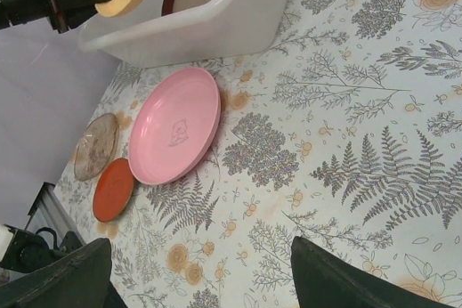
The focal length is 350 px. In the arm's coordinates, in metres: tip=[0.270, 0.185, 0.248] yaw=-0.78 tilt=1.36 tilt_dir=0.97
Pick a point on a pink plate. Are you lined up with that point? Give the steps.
Pink plate: at (174, 128)
Where the gripper would land if lowered straight down: (372, 303)
Error right in the picture ≈ -0.251 m
Error up in the picture ≈ 0.298 m
Picture right, in the arm's axes = (cos(yaw), sin(yaw)) = (cos(-0.78), sin(-0.78)) = (0.711, -0.703)
Picture up, in the arm's axes = (-sin(yaw), cos(yaw)) = (0.703, 0.711)
Move = error right × picture right + error up × picture up = -0.251 × (0.711, -0.703) + 0.298 × (0.703, 0.711) = (0.031, 0.388) m
Target = tip + move = (0.270, 0.185) + (0.031, 0.388) = (0.301, 0.573) m
Length of the move = √(0.031² + 0.388²) = 0.389 m
Lined up (within 0.02 m)? 0.389 ≥ 0.02, so no
